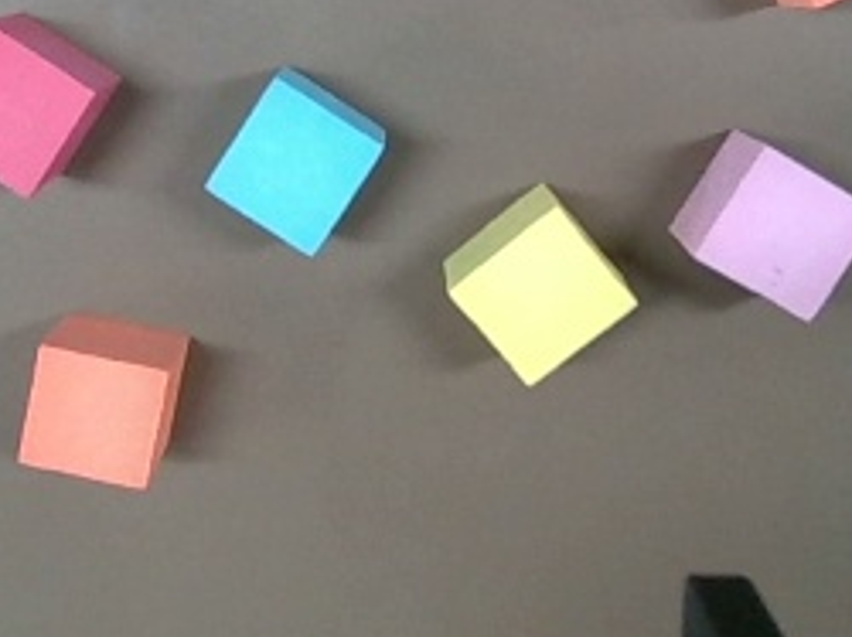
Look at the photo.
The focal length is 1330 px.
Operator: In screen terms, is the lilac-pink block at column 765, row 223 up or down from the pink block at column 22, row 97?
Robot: down
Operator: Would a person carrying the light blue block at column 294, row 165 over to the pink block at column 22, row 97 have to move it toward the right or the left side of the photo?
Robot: left
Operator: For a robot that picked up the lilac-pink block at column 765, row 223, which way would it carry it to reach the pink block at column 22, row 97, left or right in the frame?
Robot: left
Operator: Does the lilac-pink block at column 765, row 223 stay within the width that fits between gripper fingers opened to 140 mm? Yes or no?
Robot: yes
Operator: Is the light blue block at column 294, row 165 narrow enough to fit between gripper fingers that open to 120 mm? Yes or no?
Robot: yes
